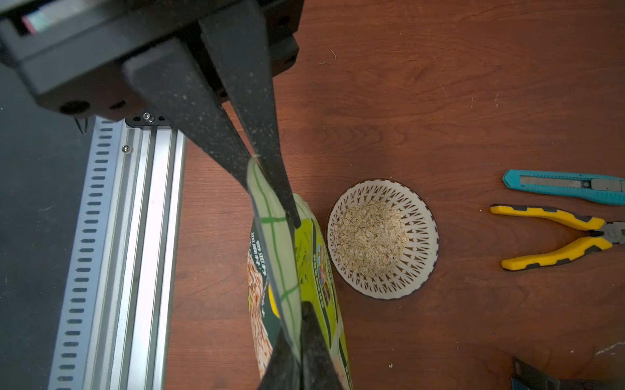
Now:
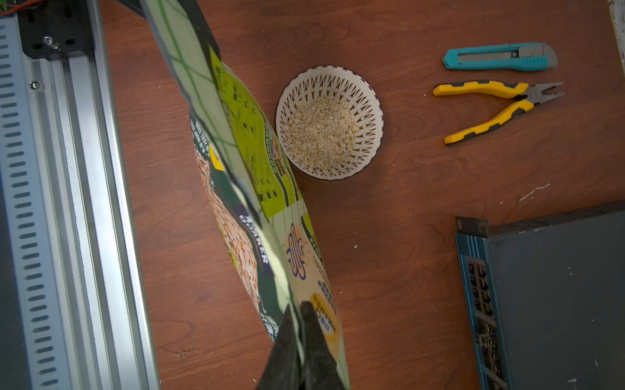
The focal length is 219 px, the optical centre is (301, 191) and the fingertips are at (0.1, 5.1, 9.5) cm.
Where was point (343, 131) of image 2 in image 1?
[392, 242]
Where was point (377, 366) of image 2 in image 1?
out of view
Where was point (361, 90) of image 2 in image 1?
[416, 206]
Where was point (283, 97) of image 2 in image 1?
[338, 202]
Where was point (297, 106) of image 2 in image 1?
[348, 207]
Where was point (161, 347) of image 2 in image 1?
out of view
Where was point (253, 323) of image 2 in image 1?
out of view
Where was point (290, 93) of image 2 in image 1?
[344, 198]
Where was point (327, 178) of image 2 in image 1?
[372, 294]
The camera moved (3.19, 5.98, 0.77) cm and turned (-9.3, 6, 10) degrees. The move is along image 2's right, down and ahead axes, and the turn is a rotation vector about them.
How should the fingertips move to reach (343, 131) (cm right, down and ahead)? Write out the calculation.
In image 1: (392, 242)
Lens distortion: small, but non-square pixels can throw off triangulation
Depth ≈ 25.4 cm
Right of the camera ≈ 4.9 cm
Down from the camera ≈ -6.5 cm
Offset = (right, down, depth) - fingertips = (4.9, -6.5, 25.4) - (0.1, 5.1, 9.5) = (4.8, -11.6, 15.9) cm
Would the fingertips close on that exact spot? no
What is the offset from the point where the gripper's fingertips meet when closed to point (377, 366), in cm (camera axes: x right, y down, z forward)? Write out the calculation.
In image 1: out of view, so can't triangulate
Depth ≈ 27.7 cm
Right of the camera ≈ 9.7 cm
Down from the camera ≈ 20.7 cm
Offset = (right, down, depth) - fingertips = (9.7, 20.7, 27.7) - (0.1, 5.1, 9.5) = (9.6, 15.6, 18.2) cm
Would the fingertips close on that exact spot? no
